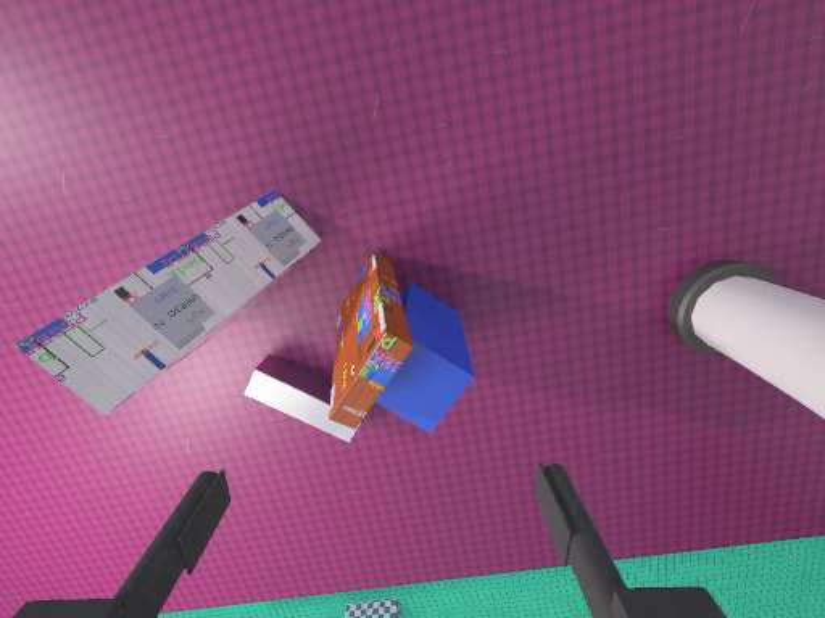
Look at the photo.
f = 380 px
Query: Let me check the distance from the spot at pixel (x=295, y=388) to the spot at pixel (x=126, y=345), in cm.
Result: 15.6 centimetres
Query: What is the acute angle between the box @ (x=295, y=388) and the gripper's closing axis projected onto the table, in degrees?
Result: 30°
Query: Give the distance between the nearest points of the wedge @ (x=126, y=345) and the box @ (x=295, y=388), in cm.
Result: 4.7 centimetres
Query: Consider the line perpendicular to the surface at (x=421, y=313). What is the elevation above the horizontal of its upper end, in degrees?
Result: 0°
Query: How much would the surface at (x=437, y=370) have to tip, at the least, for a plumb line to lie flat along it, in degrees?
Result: 90°
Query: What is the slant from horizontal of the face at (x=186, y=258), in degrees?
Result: 56°
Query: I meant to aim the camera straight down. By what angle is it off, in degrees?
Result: 19°
